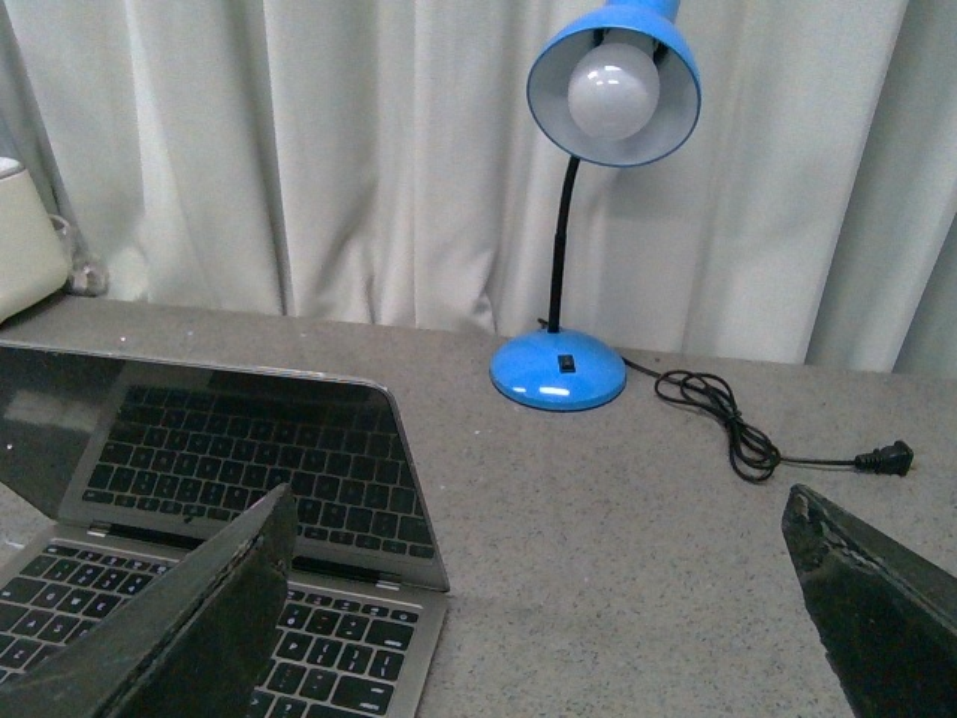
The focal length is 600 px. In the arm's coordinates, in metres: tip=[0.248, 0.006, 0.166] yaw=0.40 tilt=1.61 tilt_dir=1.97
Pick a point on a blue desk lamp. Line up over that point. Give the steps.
Blue desk lamp: at (613, 90)
Going straight down, the gripper lands: below the image
Offset right in the image ≈ 0.080 m
Offset up in the image ≈ 0.345 m
Image right, in the arm's axes = (cos(yaw), sin(yaw)) = (cos(0.40), sin(0.40)) = (0.921, 0.389)
Image up, in the arm's axes = (-sin(yaw), cos(yaw)) = (-0.389, 0.921)
Move = offset right × image right + offset up × image up = 0.080 × (0.921, 0.389) + 0.345 × (-0.389, 0.921) = (-0.061, 0.349) m
Goal = tip + move = (0.248, 0.006) + (-0.061, 0.349) = (0.187, 0.355) m
Distance to move = √((-0.061)² + 0.349²) = 0.354 m
Lined up to begin with (within 0.02 m)? 0.354 ≥ 0.02, so no
